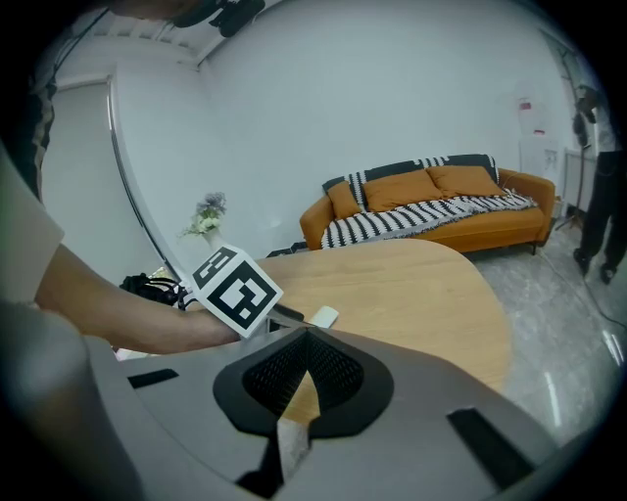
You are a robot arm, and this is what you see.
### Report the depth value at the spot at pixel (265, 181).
1.425 m

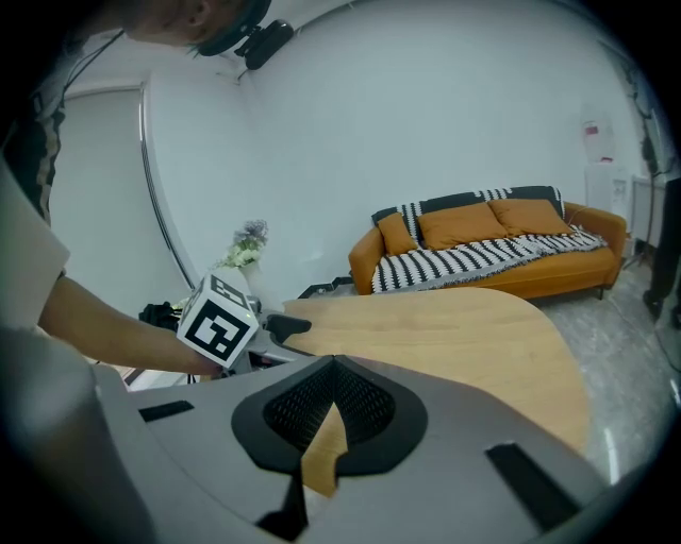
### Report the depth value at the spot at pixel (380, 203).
1.232 m

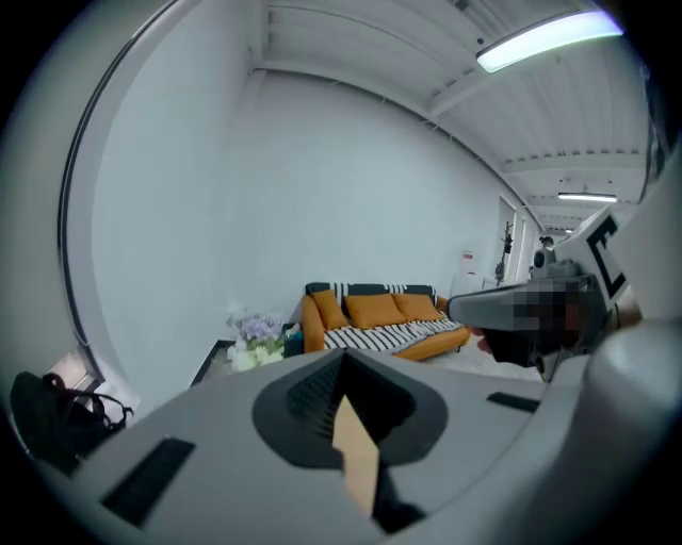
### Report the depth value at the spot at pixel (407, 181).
1.563 m

